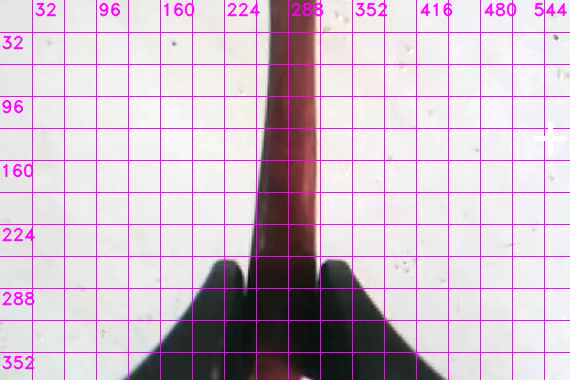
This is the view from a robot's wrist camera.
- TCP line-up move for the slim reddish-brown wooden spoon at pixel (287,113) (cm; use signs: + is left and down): -0.2, -4.0
